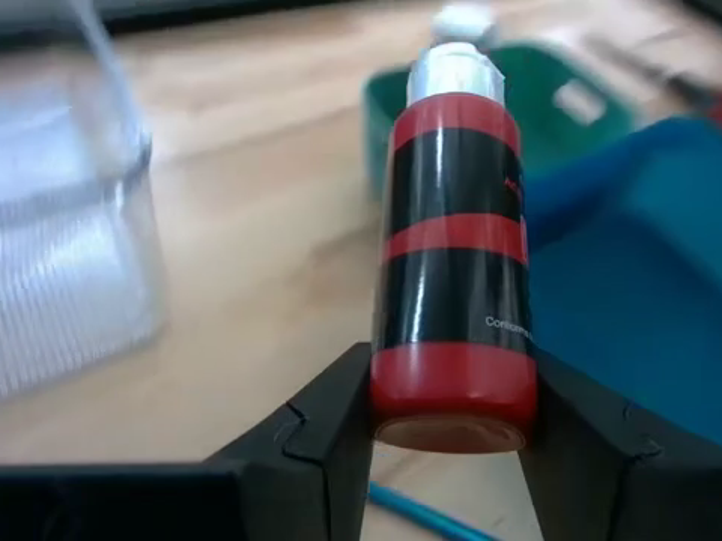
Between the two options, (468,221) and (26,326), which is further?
(26,326)

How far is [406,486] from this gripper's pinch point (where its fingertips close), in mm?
114

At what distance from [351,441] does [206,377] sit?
16.0cm

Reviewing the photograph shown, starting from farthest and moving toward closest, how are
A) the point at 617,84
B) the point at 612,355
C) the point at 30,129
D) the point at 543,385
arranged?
the point at 617,84 → the point at 30,129 → the point at 612,355 → the point at 543,385

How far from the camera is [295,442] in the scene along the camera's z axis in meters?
0.06

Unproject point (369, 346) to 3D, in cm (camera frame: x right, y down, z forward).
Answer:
(0.2, 1.6, 10.1)

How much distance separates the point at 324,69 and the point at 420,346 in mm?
337

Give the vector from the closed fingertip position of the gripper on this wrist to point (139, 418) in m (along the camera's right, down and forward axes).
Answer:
(-0.109, 0.041, 0.097)

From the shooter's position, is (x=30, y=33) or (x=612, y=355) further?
(x=30, y=33)

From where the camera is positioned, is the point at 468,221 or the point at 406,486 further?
the point at 406,486

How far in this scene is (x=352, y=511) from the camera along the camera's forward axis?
0.08 meters

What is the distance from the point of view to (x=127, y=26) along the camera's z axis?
36.2 centimetres

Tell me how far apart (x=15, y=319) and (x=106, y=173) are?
9.6cm

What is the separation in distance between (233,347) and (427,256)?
160 millimetres

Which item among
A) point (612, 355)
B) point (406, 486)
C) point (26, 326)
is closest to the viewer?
point (406, 486)

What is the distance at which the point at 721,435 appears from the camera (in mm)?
226

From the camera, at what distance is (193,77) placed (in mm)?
347

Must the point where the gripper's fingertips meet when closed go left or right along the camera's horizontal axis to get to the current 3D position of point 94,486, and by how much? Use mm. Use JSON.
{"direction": "left", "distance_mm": 38}

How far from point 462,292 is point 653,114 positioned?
16.26 inches

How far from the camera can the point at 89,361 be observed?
21.8 centimetres

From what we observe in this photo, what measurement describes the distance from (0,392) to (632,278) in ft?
1.06

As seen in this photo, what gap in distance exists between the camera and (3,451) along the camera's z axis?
0.19 meters

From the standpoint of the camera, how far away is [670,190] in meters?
0.29

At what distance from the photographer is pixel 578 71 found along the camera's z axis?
296 mm

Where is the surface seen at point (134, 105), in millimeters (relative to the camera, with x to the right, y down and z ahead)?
(-144, -105, 322)

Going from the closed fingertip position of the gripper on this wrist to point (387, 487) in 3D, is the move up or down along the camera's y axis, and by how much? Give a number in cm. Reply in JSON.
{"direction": "down", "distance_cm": 6.8}

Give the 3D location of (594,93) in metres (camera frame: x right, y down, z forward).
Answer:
(0.145, -0.109, 0.290)
